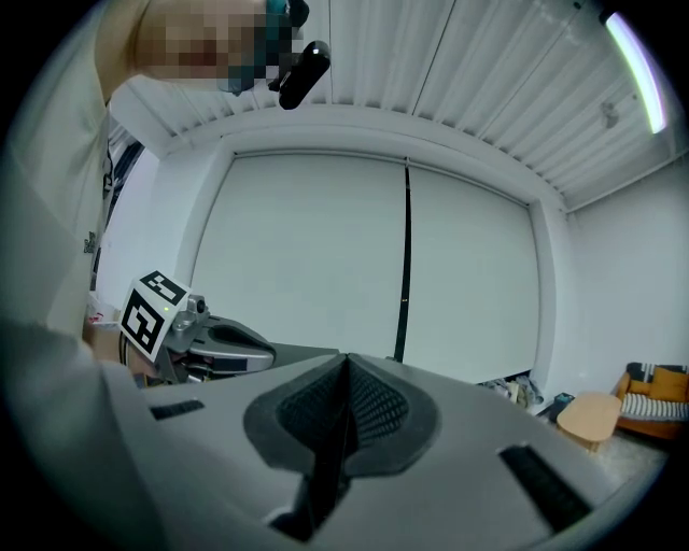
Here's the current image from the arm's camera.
Compute the depth of the spot at pixel (x=413, y=248) in camera coordinates. Measure in cm.
123 cm.

The spot at pixel (x=197, y=249) is how far from the camera, in cm?
116 cm.

Depth estimate for the spot at pixel (x=407, y=257), please. Measure in cm.
123 cm.

Camera-to-spot at pixel (x=208, y=222) range, in cm?
121 cm.

From where this photo was taken, how far away is the spot at pixel (x=483, y=229), in cm?
130 cm.

Let me know the depth of the spot at pixel (x=461, y=307). Measure in cm.
117 cm.

